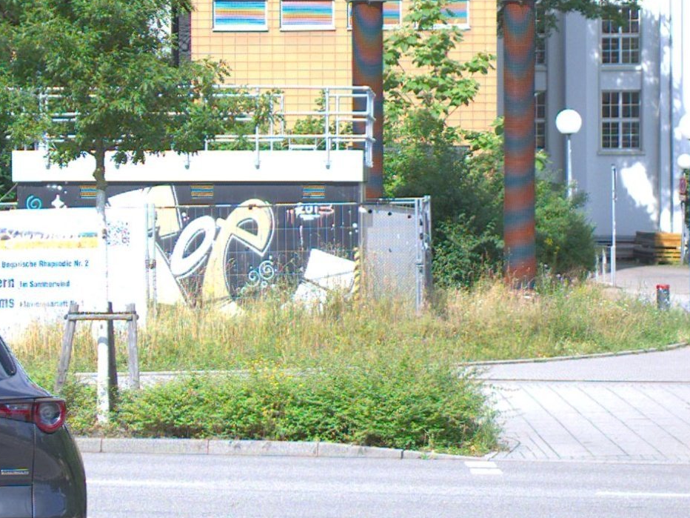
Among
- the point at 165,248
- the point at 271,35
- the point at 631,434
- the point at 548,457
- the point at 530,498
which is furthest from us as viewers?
the point at 271,35

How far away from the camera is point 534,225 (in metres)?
40.2

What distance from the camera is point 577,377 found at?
29.0m

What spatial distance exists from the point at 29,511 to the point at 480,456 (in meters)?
13.9

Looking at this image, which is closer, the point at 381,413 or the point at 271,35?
the point at 381,413

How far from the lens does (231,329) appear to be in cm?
3162

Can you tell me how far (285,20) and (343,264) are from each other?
2812 cm

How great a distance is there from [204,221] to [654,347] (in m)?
6.19

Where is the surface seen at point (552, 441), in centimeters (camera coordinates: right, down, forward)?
(189, 165, 2324)

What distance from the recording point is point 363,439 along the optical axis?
22.8m

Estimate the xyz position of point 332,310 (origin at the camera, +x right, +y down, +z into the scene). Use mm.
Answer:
(-172, 660, 32924)

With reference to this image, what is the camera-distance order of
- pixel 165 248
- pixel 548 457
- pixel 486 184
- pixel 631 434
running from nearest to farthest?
pixel 548 457, pixel 631 434, pixel 165 248, pixel 486 184

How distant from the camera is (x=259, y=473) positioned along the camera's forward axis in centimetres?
2060

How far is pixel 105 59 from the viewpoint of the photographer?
75.5 feet

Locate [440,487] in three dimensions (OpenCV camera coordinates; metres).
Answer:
(0.72, 1.71, 19.16)

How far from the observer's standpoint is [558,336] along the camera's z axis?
32773 millimetres

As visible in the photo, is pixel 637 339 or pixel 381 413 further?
pixel 637 339

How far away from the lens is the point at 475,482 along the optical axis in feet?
65.2

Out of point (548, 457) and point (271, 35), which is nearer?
point (548, 457)

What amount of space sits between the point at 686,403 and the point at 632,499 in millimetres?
8103

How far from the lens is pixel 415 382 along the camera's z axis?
75.6 ft

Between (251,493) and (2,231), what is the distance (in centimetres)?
1539

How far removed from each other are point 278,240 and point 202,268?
110 centimetres
